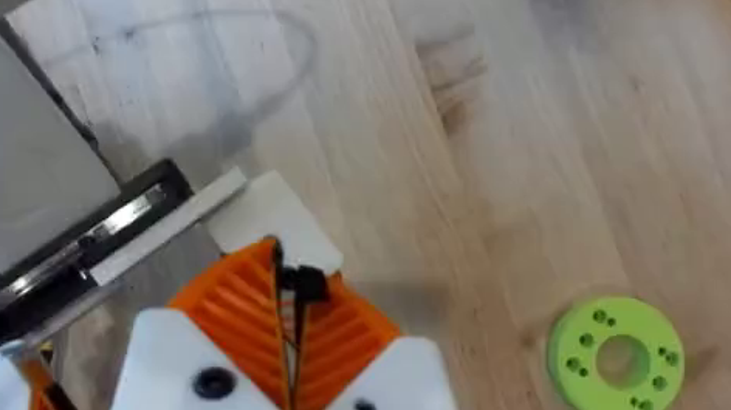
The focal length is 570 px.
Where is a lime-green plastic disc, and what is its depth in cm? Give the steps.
Position in the image: (628, 401)
Opposite edges: (549, 361), (683, 361)
Size in the image = 683 − 549 = 134 px
Actual size ≈ 9.1 cm
Depth = focal length × actual size ÷ size in the image = 570 × 9.1 ÷ 134 = 38.7 cm
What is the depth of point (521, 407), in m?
0.407
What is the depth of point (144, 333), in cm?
16.0
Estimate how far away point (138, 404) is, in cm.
13.5
